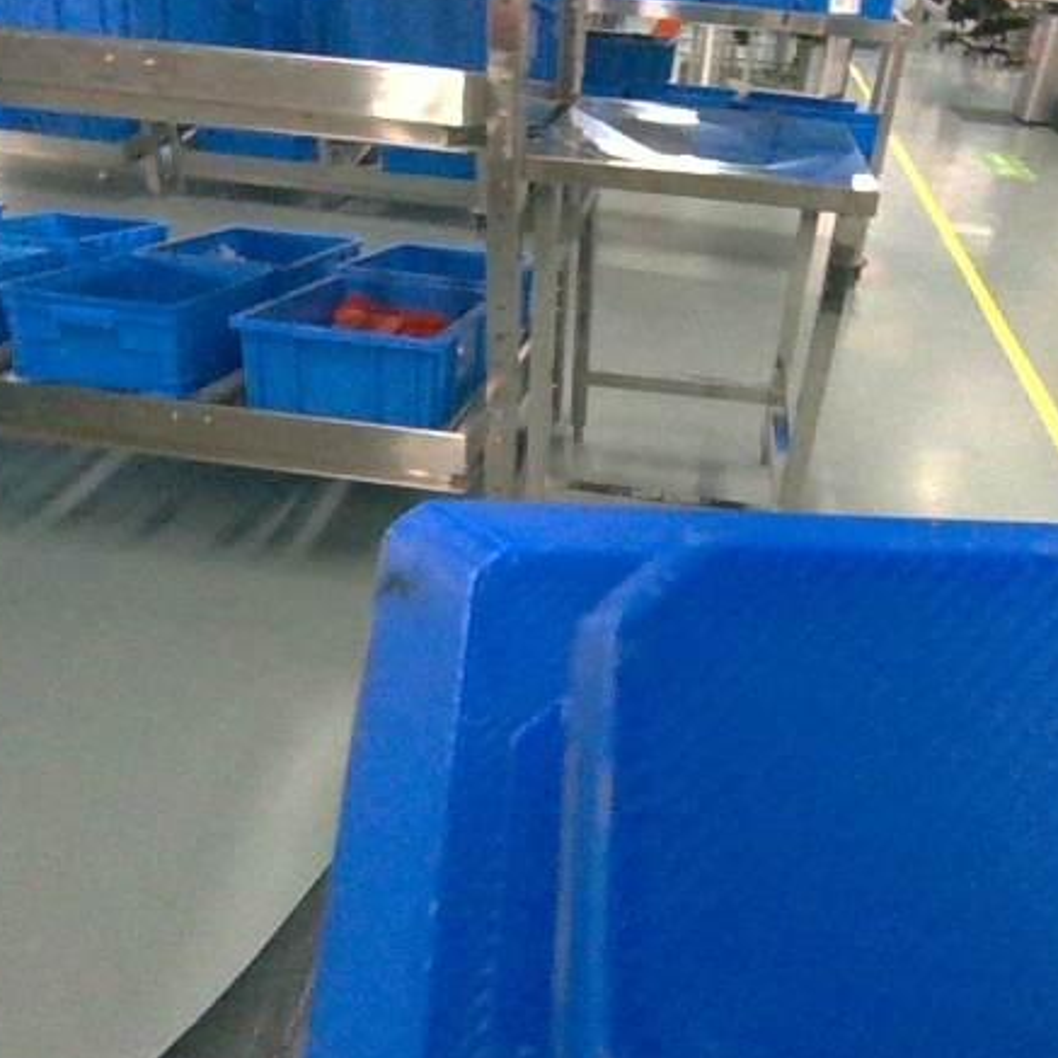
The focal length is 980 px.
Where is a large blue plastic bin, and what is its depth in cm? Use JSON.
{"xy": [306, 366], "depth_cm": 159.2}
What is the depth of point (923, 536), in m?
0.071
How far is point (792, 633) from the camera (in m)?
0.066
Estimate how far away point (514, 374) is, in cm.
167.3
